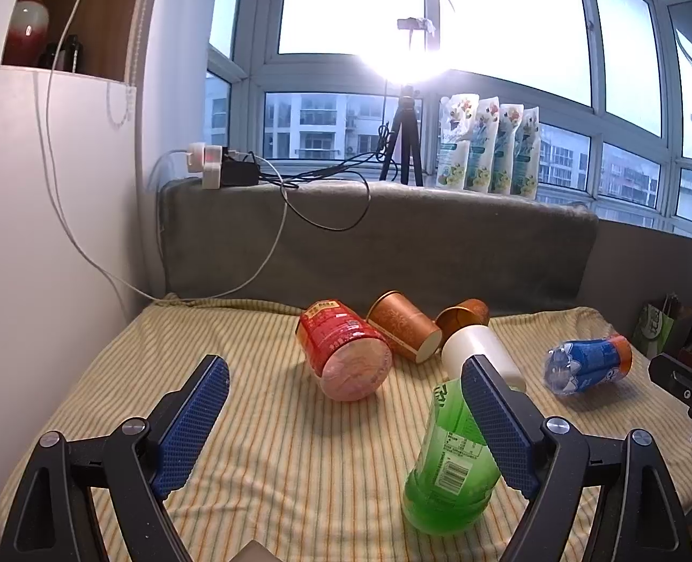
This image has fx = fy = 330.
**Seen from the camera, which is farther off, point (526,328) or point (560,372)? Answer in JSON.**
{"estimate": "point (526,328)"}

**Say which is more distant from the camera: point (334,420) or point (286,369). Answer in JSON.**
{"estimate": "point (286,369)"}

**Is point (281,326) nearer the camera than point (433,361) is? Answer in JSON.**
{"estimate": false}

**Is point (87,210) less than 200 mm out from the lens? Answer in JSON.**
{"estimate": false}

